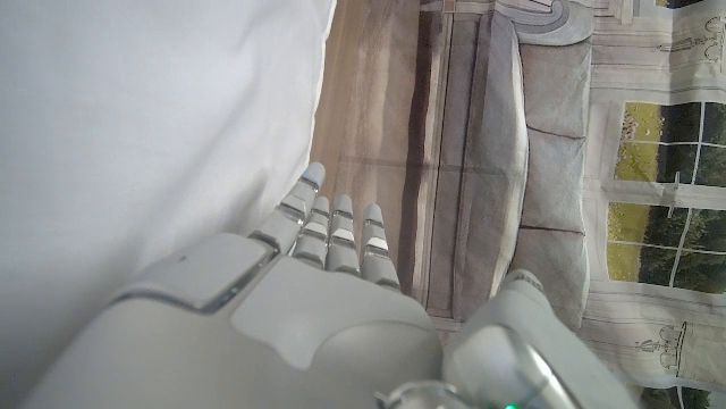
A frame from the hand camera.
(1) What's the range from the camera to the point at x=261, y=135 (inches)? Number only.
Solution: 7.3
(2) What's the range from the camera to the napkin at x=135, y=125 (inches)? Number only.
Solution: 3.5
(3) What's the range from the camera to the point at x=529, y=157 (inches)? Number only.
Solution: 19.8
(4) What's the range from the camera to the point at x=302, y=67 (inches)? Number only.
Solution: 9.4
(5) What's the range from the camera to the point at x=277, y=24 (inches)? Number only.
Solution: 7.1
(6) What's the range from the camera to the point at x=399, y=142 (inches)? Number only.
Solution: 21.2
